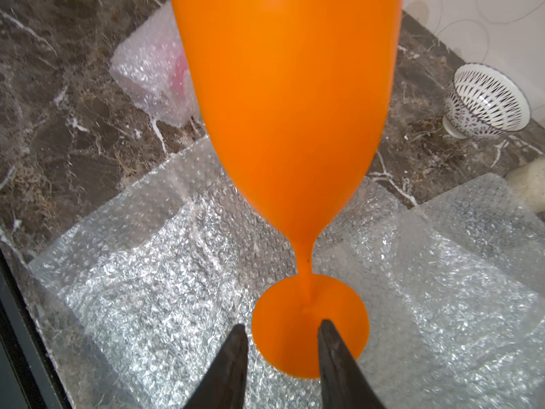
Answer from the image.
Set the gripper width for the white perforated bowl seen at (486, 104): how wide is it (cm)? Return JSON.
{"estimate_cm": 11.9}
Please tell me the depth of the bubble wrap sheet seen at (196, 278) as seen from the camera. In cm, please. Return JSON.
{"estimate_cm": 23.3}
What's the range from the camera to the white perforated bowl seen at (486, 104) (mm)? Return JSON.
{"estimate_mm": 354}
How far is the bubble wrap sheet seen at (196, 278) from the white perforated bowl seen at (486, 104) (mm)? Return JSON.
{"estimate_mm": 473}
